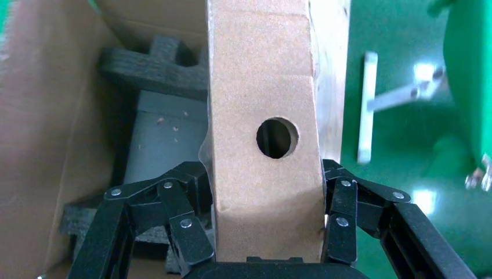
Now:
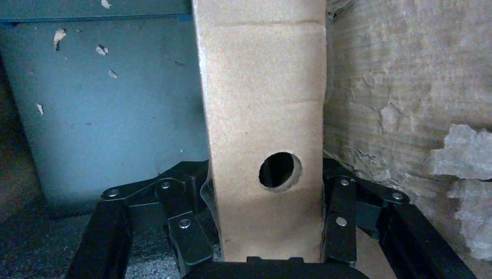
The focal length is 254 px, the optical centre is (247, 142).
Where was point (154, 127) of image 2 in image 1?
hidden
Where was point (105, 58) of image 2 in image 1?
[175, 132]
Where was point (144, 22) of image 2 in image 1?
[197, 122]
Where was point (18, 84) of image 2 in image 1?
[136, 134]
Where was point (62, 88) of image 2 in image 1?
[152, 140]
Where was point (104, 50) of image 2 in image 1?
[176, 129]
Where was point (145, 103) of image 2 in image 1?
[185, 156]
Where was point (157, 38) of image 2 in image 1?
[201, 129]
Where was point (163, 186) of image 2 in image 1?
on the gripper
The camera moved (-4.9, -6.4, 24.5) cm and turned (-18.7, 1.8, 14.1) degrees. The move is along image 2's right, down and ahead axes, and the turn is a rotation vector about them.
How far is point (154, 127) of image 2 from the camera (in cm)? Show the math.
Match in image 1: hidden, so can't triangulate
Depth by eye ≈ 25.5 cm
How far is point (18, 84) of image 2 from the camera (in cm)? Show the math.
Match in image 1: (136, 134)
Lens distortion: small
Without the rotation = (136, 134) rotated by (18.7, -1.8, -14.1) degrees = (112, 78)
Parallax in x = 112 - 18 = 94 px
Pixels from centre = 112 - 247 = -135 px
Depth = (focal length · move right - pixels from centre · move ahead) / parallax = (254 · (-4.9) - (-135) · 24.5) / 94 = (-1244.6 - (-3307.5)) / 94 = 2062.9 / 94 = 21.9 cm
